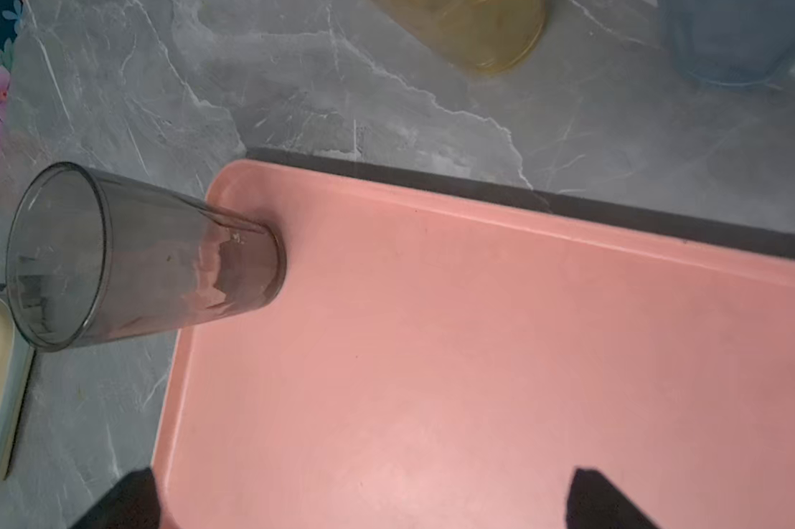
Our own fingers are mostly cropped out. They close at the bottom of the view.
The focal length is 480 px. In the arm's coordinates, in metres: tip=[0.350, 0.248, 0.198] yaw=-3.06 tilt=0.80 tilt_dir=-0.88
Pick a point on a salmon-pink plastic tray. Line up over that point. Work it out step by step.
Salmon-pink plastic tray: at (478, 349)
Where the gripper would land: (530, 385)
Gap right in the picture ≈ -0.026 m
Gap up in the picture ≈ 0.016 m
Picture right, in the arm's axes = (cos(yaw), sin(yaw)) = (cos(-3.06), sin(-3.06)) = (-0.997, -0.082)
Picture up, in the arm's axes = (-sin(yaw), cos(yaw)) = (0.082, -0.997)
Move = gap right × picture right + gap up × picture up = -0.026 × (-0.997, -0.082) + 0.016 × (0.082, -0.997) = (0.027, -0.014) m
New position = tip + move = (0.350, 0.248) + (0.027, -0.014) = (0.377, 0.234) m
Length of the move = √(0.027² + (-0.014)²) = 0.030 m
Lined up before moving (within 0.02 m)? 0.030 ≥ 0.02, so no
